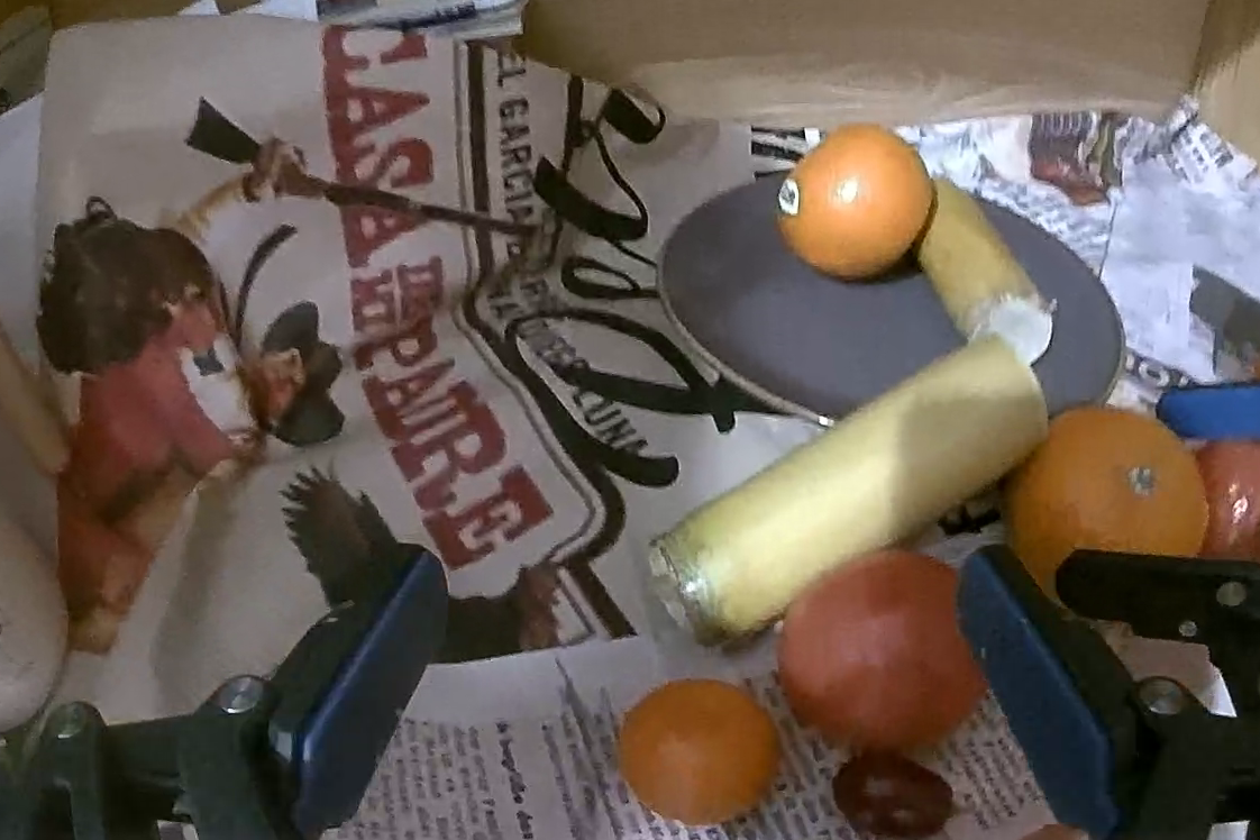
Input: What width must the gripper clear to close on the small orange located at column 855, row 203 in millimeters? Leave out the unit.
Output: 56
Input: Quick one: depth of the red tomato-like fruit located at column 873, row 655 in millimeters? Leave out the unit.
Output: 130
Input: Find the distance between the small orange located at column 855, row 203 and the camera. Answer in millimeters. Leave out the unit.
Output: 258
